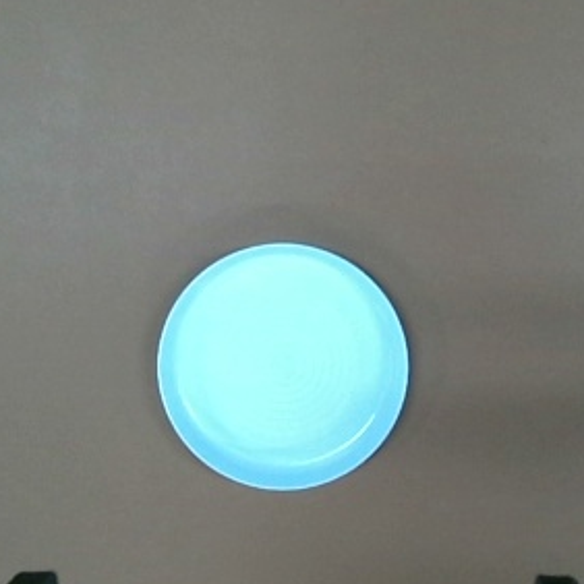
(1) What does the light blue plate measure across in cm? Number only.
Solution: 18.5
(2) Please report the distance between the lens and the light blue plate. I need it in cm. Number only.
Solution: 61.0
